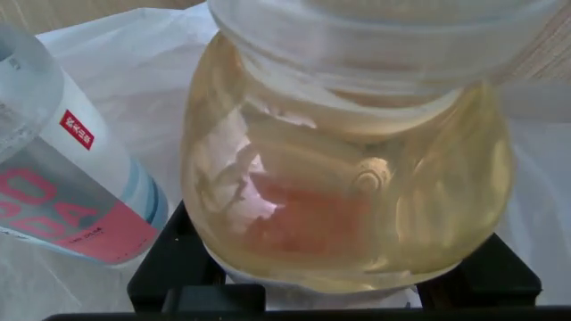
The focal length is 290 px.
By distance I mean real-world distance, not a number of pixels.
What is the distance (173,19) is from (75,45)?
4.09 inches

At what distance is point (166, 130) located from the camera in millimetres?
256

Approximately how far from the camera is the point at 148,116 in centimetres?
26.4

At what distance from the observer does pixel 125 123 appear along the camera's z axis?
0.852 feet

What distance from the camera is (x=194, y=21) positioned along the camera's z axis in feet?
1.058

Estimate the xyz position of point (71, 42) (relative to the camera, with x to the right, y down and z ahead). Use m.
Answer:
(-0.221, -0.123, 0.300)

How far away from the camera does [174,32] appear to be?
0.317m

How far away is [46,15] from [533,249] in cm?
51.2

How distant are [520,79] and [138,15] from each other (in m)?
0.397

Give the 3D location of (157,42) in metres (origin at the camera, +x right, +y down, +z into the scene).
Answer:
(-0.135, -0.126, 0.309)

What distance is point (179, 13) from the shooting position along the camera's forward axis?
329 mm

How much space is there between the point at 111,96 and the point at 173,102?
0.194ft

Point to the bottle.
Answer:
(349, 205)

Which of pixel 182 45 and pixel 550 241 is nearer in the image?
pixel 550 241

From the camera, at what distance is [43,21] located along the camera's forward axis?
312mm

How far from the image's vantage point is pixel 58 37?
29.9 cm
